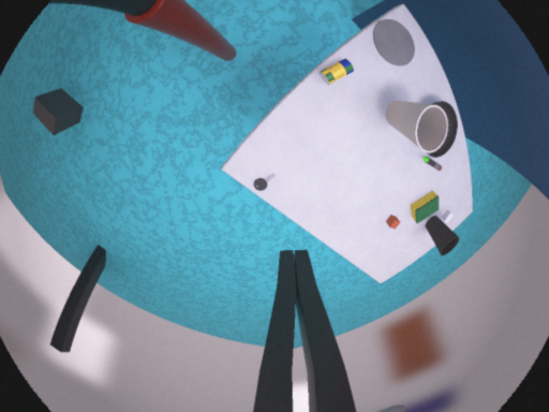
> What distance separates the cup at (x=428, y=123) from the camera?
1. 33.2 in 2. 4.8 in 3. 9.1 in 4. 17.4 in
3
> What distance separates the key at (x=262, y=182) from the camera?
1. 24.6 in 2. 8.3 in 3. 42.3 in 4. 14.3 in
4
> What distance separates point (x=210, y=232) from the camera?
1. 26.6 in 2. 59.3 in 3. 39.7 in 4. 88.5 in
2
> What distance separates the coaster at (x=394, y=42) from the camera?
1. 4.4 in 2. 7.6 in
2
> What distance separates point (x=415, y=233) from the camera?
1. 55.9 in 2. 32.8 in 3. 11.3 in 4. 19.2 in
4
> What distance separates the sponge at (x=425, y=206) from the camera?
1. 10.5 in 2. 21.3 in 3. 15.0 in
3
